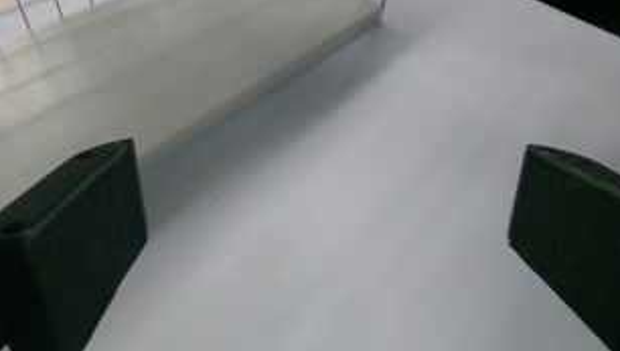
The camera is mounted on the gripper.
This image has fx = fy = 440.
Operator: In the actual world, the white mat at (x=375, y=134) is how far from pixel (x=19, y=299)?
Robot: approximately 27.6 cm
Operator: Is it the white mat at (x=375, y=134) or pixel (x=274, y=319) that's closer to the camera?
Robot: pixel (x=274, y=319)
Operator: Please compute the straight-line distance between pixel (x=460, y=234) and pixel (x=274, y=319).
Robot: approximately 12.7 cm
Operator: Which object, pixel (x=19, y=299) or pixel (x=497, y=136), has more distance to the camera?
Robot: pixel (x=497, y=136)
Operator: How much distance lies between pixel (x=497, y=136) and pixel (x=130, y=295), point to point?
Robot: approximately 27.7 cm
